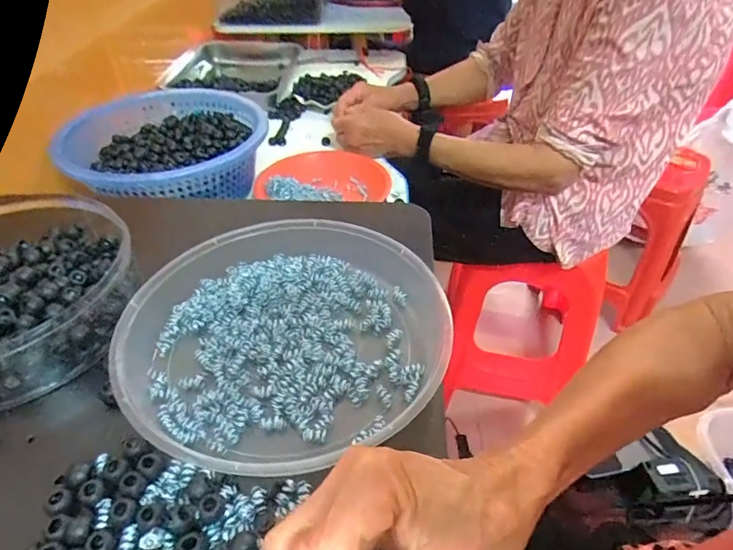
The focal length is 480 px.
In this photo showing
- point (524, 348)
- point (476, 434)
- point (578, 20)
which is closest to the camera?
point (578, 20)

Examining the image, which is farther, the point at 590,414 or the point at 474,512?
the point at 590,414

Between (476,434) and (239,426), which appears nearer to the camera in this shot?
(239,426)

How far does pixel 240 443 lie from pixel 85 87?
2.752 feet

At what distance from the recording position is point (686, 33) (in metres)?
0.580

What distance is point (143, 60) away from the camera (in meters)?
1.130

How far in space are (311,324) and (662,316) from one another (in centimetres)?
25.4

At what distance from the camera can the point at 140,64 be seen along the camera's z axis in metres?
1.131

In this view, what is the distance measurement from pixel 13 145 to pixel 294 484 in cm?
92.8

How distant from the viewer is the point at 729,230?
1.533 m

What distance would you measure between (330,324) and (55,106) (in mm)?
823

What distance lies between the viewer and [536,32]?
80.2 cm

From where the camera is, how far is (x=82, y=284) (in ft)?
1.280

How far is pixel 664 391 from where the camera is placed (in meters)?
0.294

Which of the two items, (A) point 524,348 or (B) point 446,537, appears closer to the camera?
(B) point 446,537

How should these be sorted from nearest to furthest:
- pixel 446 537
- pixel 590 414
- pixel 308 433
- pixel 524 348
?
pixel 446 537 < pixel 590 414 < pixel 308 433 < pixel 524 348

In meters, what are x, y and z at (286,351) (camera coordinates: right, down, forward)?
(-0.060, 0.057, 0.358)

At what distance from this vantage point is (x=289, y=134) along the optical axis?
89.4 centimetres

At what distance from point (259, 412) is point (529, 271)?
2.395 feet

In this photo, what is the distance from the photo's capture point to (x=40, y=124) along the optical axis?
893mm

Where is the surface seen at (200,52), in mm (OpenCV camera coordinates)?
(-401, -535, 1154)

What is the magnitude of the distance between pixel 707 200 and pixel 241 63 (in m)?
1.360

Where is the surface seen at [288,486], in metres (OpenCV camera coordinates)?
(-0.046, 0.125, 0.283)
